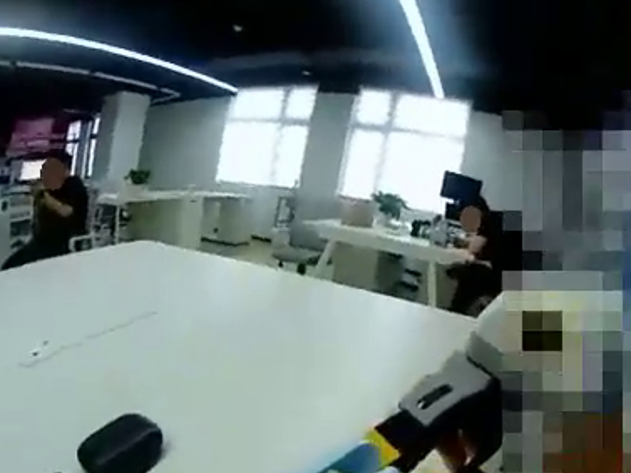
> Find the distance between pixel 338,320 and the camera. Use metres.
0.68 meters.
> Find the distance between pixel 434,122 and the camera. Use metres.
4.60 meters.
> Find the distance between pixel 228,204 and the camera. Use metres.
5.31 meters.
> Find the distance between pixel 156,154 and the camera. Use metres.
6.28 meters.
> Find the distance between pixel 305,59 and the camera. Use metres.
4.27 meters.
